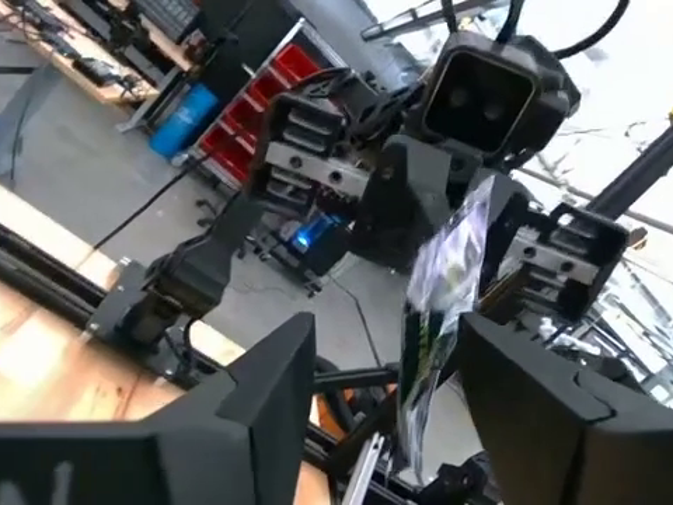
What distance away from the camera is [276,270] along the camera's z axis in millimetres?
3991

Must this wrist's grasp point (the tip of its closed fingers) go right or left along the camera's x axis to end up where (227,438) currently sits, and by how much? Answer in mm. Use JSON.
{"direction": "left", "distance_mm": 26}

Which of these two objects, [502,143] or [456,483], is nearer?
[502,143]

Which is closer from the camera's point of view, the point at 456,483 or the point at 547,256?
the point at 547,256

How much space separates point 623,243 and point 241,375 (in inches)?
8.04

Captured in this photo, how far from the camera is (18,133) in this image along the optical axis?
195.2 cm

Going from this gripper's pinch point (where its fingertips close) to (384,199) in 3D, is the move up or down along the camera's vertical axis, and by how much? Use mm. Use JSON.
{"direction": "up", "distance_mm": 43}

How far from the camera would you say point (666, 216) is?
12.007ft

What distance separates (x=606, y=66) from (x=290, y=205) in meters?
3.965

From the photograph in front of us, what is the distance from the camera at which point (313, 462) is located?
0.699 metres

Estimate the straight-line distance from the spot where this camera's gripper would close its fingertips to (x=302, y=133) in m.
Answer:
0.136

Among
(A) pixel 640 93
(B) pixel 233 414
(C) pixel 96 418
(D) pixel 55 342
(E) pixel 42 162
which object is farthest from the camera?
(A) pixel 640 93

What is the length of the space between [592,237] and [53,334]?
555 millimetres

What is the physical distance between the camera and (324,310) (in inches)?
159.61

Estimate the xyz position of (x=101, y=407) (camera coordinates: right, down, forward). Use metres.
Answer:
(-0.256, 0.169, 0.497)

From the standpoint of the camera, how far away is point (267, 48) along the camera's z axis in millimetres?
3816

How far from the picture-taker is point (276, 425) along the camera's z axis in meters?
0.071

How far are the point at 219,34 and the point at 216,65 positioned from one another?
0.252 m

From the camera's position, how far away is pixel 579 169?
4146 millimetres

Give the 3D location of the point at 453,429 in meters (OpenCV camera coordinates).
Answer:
(0.903, 1.368, 3.456)

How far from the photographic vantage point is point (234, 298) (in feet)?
9.954

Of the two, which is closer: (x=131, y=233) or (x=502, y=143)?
(x=502, y=143)

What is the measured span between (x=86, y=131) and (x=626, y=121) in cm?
410.9

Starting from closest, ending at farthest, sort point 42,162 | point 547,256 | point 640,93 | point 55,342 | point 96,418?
point 547,256 < point 96,418 < point 55,342 < point 42,162 < point 640,93

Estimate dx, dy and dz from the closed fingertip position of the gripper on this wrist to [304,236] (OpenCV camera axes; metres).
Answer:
(-0.283, -0.158, 3.829)

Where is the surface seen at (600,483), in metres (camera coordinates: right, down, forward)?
(0.033, 0.029, 0.055)

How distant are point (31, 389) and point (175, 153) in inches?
143.70
